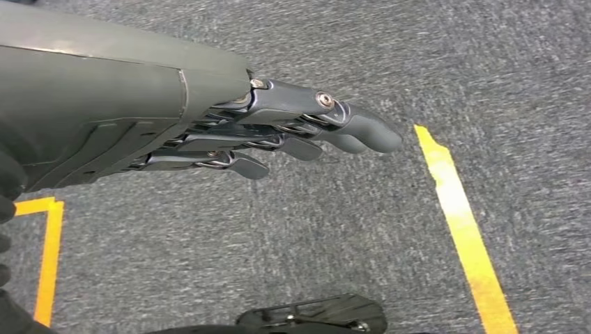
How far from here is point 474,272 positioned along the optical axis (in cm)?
29.5

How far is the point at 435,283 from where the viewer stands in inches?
11.78

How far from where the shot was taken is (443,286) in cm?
29.8

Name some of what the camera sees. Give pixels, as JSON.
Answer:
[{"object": "carpet", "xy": [334, 230]}]
